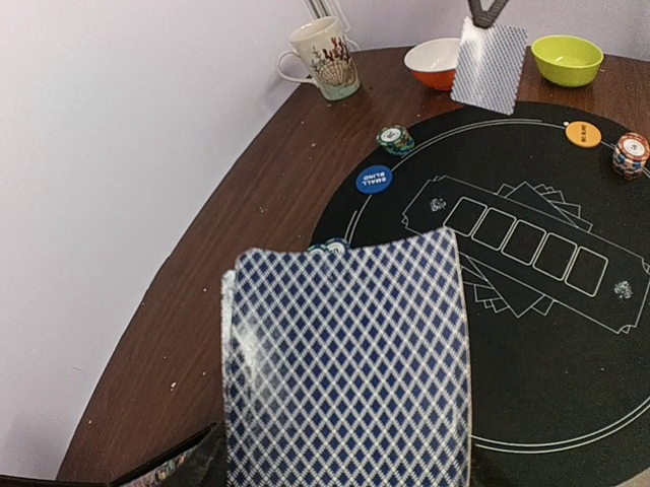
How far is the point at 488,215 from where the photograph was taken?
33.7cm

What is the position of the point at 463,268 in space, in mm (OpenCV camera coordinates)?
(126, 14, 319)

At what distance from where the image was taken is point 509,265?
0.984 ft

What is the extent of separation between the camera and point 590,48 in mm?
356

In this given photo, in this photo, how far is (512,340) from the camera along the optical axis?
263 mm

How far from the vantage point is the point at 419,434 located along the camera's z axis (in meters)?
0.06

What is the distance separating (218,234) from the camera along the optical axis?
504 mm

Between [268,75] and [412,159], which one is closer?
[412,159]

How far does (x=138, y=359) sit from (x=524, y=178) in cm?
56.8

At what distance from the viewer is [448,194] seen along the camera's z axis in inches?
14.65

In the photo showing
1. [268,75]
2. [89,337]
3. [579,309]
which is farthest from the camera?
[268,75]

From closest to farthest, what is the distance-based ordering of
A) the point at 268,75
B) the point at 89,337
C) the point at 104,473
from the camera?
the point at 104,473, the point at 89,337, the point at 268,75

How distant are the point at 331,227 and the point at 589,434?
13.76 inches

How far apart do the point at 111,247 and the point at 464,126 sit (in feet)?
1.81

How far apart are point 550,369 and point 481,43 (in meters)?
0.29

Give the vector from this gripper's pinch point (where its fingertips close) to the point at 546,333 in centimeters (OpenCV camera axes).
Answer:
(18.3, 1.7, 15.9)

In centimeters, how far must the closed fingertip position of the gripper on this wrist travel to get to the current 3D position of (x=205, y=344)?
35.0

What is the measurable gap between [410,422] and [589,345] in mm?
263

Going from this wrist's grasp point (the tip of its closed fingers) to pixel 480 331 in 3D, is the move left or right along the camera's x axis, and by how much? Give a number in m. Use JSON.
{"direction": "right", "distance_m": 0.129}

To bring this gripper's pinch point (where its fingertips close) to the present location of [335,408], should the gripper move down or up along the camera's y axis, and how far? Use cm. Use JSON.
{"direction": "up", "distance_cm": 1.8}

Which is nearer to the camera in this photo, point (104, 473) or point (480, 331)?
point (480, 331)

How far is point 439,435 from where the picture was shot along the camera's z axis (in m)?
0.06

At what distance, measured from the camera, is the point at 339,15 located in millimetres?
677

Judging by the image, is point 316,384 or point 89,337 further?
point 89,337

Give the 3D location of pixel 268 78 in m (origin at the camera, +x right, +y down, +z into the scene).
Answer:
(-0.135, -0.357, 0.626)

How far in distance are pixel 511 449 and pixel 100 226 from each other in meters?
0.58

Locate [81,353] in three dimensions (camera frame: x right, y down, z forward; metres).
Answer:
(-0.410, 0.161, 0.433)
